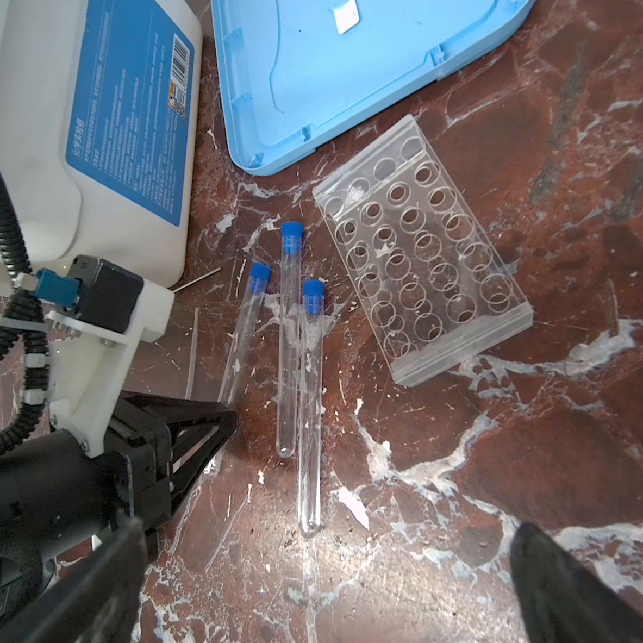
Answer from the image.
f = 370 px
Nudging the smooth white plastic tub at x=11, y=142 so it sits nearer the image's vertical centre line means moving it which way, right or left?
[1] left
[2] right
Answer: [2]
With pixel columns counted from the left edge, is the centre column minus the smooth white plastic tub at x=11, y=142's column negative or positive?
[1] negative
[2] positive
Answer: [2]
